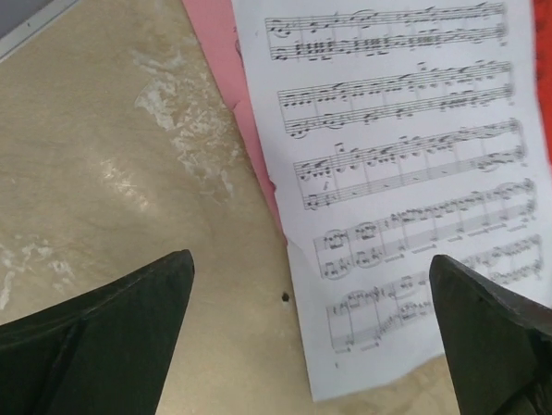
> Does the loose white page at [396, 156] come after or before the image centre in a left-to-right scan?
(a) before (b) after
(b) after
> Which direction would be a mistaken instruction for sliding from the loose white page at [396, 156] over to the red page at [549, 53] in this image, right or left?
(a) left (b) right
(a) left
